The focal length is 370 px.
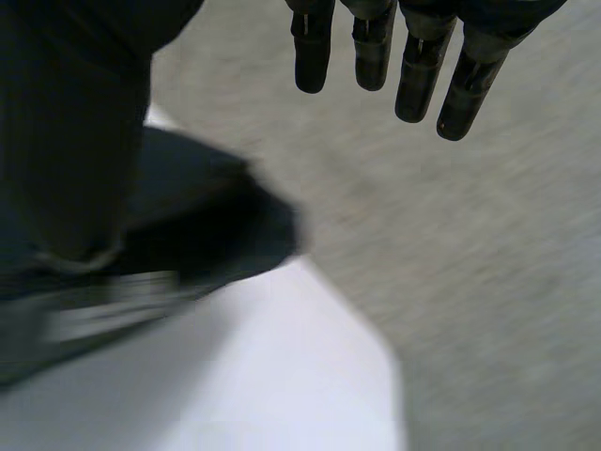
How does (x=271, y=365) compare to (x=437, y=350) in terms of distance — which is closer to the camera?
(x=271, y=365)

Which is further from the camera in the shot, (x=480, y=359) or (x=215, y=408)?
(x=480, y=359)

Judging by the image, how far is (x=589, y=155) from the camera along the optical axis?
1.694 ft

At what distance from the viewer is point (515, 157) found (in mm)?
537

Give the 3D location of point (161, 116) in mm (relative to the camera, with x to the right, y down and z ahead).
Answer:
(-230, -178, 624)

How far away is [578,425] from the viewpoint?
62.0 cm

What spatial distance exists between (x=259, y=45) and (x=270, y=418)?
0.513 metres

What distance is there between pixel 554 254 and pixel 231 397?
0.521m

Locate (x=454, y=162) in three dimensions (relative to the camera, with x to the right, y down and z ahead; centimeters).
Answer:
(23.8, -9.1, 55.7)

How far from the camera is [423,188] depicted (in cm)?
57.6

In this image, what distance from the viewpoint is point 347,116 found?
57.3 centimetres

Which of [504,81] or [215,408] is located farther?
[504,81]

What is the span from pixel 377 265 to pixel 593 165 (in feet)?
1.114

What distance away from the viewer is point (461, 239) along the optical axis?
1.917ft

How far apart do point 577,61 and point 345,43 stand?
1.025 feet

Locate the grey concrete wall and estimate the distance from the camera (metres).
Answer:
(470,283), 0.599 metres

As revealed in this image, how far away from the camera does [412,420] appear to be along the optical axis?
688 mm

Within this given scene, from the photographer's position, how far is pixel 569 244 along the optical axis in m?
0.552

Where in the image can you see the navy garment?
(189,216)
